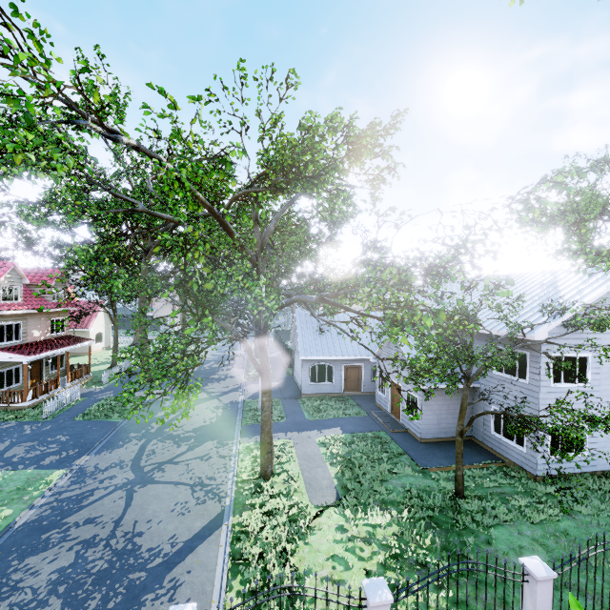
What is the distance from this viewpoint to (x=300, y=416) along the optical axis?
64.2ft

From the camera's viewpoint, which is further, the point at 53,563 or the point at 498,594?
the point at 53,563

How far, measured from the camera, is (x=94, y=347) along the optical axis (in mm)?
38719

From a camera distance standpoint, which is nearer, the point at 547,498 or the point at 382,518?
the point at 382,518

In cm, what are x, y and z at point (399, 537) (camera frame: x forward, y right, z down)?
(953, 296, 725)

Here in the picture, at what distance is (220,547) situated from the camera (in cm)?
938

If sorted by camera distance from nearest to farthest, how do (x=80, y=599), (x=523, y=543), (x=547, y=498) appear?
(x=80, y=599) < (x=523, y=543) < (x=547, y=498)

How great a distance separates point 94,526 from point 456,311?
49.3 ft

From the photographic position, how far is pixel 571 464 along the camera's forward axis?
512 inches

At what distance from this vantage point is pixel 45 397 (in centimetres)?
2080

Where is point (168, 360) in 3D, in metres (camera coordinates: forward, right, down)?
(9.67, -4.34, 1.77)

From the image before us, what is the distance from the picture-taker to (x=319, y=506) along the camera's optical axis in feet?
36.8

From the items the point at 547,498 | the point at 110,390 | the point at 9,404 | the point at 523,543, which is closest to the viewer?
the point at 523,543

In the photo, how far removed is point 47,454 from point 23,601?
858 centimetres

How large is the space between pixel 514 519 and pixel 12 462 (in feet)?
66.6

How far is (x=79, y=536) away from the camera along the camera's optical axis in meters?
9.66

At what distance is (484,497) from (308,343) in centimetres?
1438

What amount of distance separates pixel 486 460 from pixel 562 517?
3.76 m

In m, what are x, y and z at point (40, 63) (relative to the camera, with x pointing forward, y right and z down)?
(3.90, -3.38, -3.09)

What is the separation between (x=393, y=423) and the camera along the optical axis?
18.1 meters

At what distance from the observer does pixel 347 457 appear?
46.9 feet

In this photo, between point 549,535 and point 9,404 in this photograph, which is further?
point 9,404

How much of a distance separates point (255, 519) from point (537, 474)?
11602mm
